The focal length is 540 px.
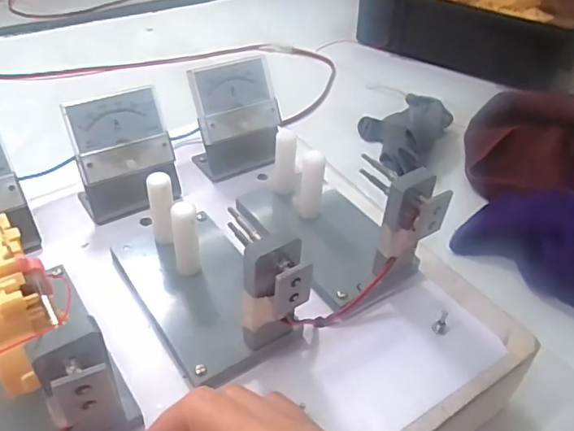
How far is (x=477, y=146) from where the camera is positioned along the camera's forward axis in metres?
0.58

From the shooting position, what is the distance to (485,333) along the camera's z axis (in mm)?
327

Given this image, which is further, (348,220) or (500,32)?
(500,32)

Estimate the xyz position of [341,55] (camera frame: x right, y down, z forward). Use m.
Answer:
(0.076, -0.224, 0.756)

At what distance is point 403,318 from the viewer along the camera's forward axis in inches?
13.07

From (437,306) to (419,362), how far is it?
1.79 inches

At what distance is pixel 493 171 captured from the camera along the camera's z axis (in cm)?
59.0

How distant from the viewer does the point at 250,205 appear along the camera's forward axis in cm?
38.9

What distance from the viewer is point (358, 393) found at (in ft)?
0.96

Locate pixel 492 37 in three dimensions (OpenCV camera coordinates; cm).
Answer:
(25.6, -22.2, 67.0)

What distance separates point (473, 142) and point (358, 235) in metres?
0.29

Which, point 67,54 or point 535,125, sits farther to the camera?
point 67,54

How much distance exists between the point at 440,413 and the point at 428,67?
55.7cm

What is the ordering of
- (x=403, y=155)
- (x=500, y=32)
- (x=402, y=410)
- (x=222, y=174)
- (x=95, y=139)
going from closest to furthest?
(x=402, y=410) < (x=95, y=139) < (x=222, y=174) < (x=403, y=155) < (x=500, y=32)

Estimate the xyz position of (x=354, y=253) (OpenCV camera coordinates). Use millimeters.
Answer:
(45, 25, 357)

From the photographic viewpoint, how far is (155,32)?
0.79 meters

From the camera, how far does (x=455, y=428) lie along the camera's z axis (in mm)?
287

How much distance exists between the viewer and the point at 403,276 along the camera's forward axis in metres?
0.35

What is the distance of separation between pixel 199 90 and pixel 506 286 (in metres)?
0.29

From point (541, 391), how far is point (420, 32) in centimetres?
50.7

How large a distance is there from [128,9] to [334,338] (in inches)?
28.34

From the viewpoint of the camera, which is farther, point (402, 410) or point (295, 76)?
point (295, 76)

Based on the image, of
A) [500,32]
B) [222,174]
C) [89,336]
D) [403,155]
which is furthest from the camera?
[500,32]
